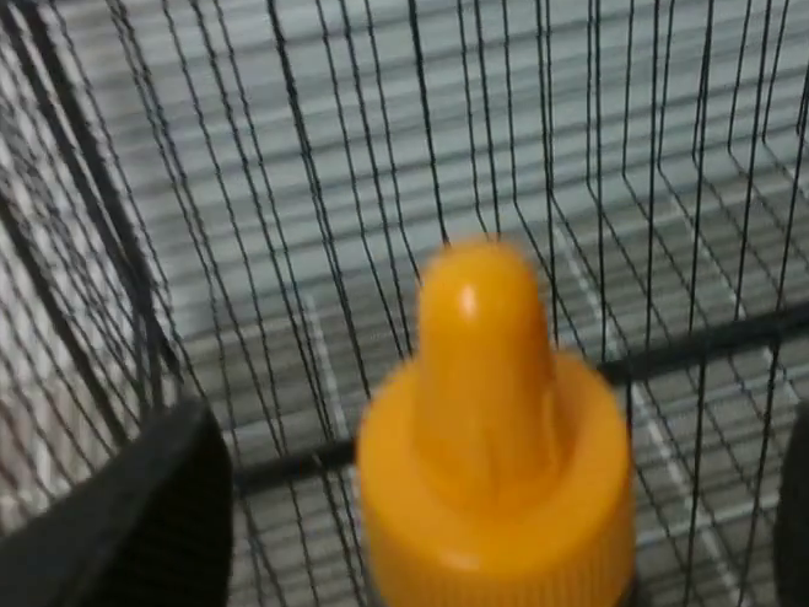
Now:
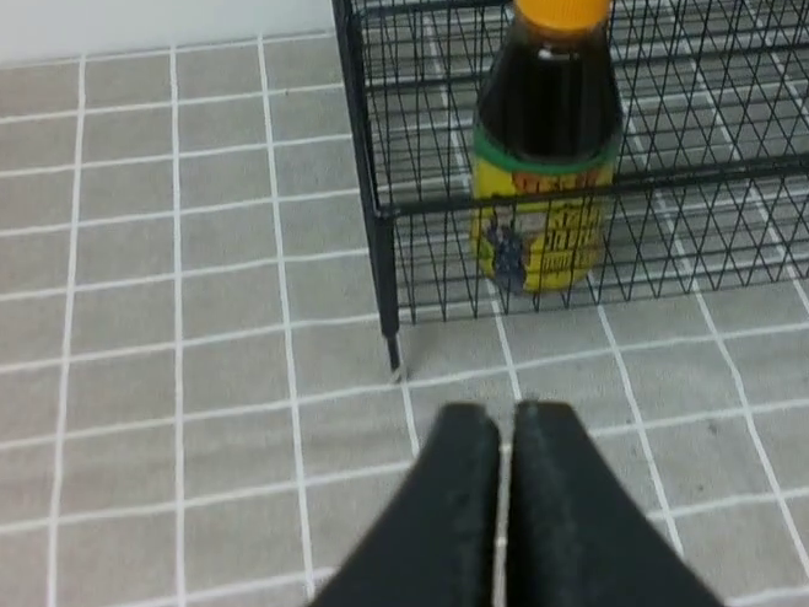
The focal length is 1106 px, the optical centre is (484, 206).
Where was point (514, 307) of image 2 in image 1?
out of view
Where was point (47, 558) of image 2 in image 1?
out of view
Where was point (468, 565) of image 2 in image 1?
on the gripper
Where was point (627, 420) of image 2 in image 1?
out of view
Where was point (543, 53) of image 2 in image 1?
out of view
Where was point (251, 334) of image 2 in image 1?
out of view
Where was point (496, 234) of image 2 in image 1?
out of view
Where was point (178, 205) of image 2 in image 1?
out of view
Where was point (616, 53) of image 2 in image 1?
[619, 338]
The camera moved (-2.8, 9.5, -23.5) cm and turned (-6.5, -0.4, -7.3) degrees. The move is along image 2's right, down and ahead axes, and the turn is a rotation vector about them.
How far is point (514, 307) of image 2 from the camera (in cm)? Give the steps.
Match in image 1: out of view, so can't triangulate
Estimated depth ≈ 50.9 cm
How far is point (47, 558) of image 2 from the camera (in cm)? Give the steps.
Match in image 1: out of view, so can't triangulate
Estimated depth ≈ 42.4 cm
